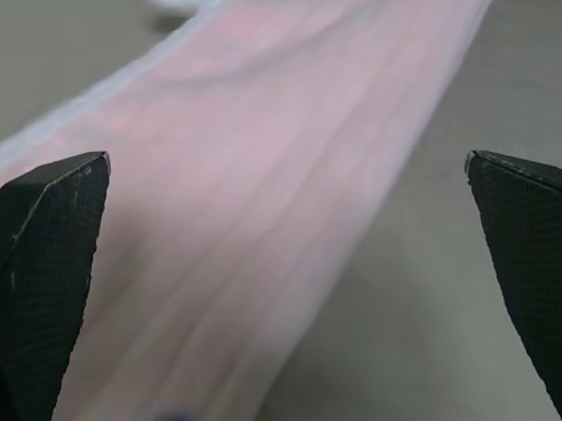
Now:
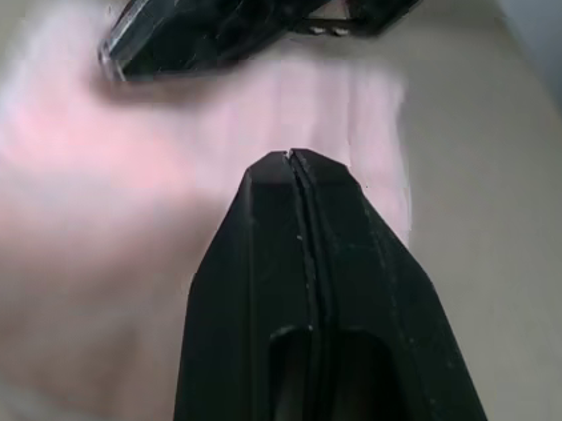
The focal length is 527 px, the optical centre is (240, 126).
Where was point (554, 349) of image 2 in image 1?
out of view
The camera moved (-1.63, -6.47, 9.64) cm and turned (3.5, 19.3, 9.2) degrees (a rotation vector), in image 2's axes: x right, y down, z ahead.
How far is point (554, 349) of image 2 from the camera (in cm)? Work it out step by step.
Same point in image 1: out of view, so can't triangulate
Depth: about 13.7 cm
